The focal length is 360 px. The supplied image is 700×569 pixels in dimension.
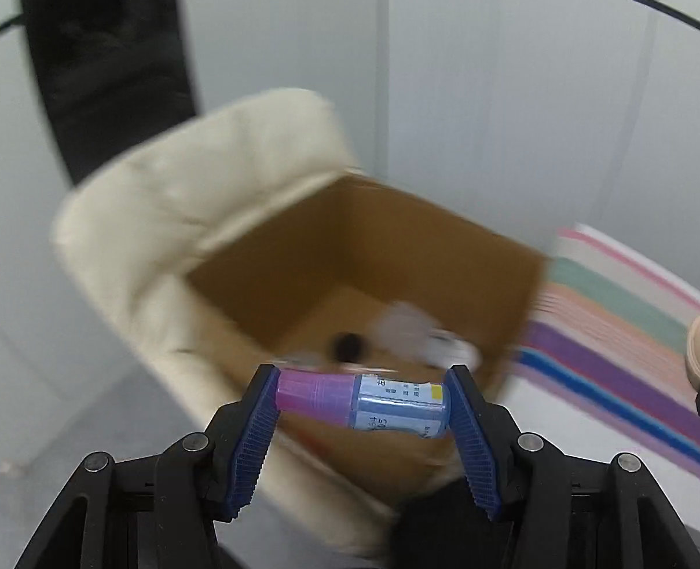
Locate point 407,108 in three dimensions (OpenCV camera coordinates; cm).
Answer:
(21.1, -65.2, 119.4)

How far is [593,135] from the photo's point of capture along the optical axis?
0.789 metres

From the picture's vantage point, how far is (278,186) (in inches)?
22.41

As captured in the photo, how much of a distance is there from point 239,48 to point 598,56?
3.136ft

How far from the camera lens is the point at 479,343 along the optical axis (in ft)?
1.596

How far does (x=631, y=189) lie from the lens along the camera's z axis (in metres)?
0.785

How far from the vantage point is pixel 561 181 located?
95.2cm

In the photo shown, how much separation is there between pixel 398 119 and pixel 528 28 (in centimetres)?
63.2

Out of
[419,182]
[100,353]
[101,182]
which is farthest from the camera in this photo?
[419,182]

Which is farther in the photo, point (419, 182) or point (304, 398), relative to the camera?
point (419, 182)

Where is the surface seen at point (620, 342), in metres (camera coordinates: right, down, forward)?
(0.437, 0.095, 0.449)

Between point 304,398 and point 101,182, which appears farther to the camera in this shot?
point 101,182

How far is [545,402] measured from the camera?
40.1 cm

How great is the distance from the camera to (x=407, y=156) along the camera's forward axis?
4.387 feet

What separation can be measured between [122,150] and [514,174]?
3.780ft

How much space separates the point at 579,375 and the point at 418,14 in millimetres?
1142

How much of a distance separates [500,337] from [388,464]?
0.273 m

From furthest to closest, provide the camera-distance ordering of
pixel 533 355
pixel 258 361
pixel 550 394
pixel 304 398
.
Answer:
pixel 533 355 > pixel 550 394 > pixel 258 361 > pixel 304 398

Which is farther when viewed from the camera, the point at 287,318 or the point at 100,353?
the point at 100,353

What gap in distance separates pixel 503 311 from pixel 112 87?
861 millimetres

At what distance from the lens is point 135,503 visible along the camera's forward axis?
6.0cm

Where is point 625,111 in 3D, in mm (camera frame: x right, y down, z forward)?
(755, -478, 672)

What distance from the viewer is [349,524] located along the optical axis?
0.875 ft
